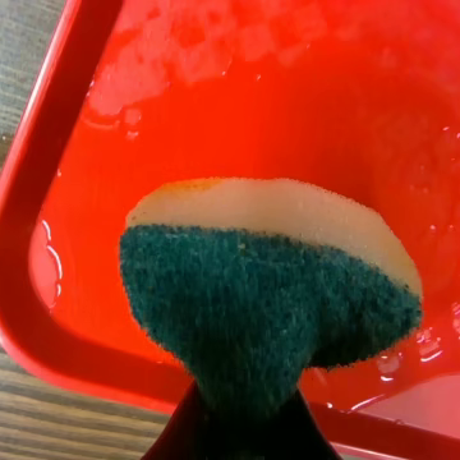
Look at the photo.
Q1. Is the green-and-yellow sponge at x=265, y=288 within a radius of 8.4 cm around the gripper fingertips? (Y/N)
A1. Y

